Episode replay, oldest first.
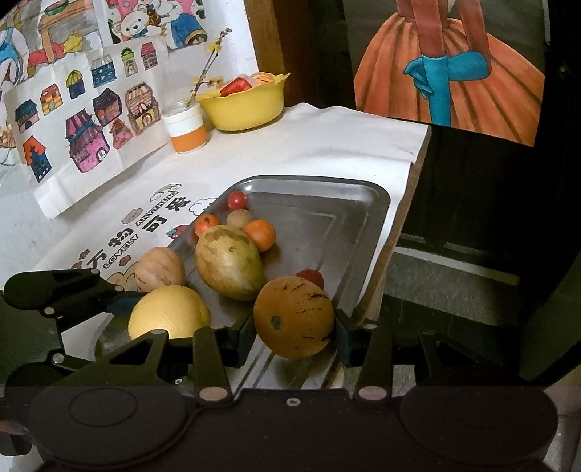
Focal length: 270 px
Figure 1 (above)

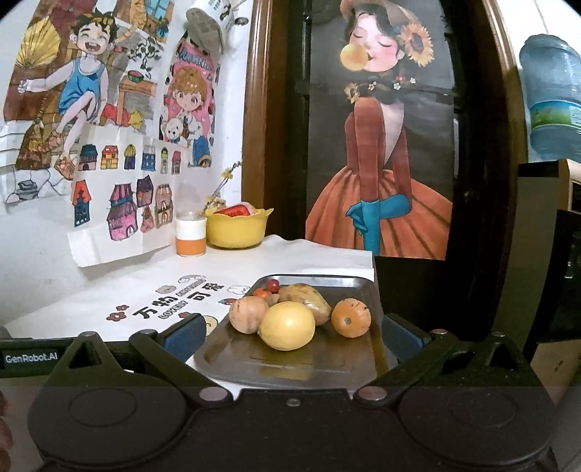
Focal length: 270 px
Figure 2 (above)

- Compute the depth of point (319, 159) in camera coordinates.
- 1014 mm.
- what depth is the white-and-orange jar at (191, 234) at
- 636 mm.
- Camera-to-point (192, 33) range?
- 540 mm.
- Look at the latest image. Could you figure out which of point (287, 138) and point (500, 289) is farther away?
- Point (287, 138).
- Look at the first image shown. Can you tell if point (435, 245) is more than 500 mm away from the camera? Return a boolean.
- True
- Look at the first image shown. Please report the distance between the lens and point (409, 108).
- 686 mm.
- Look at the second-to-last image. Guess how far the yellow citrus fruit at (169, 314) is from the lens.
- 154 mm.
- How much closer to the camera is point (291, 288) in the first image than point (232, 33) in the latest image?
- 608 mm.
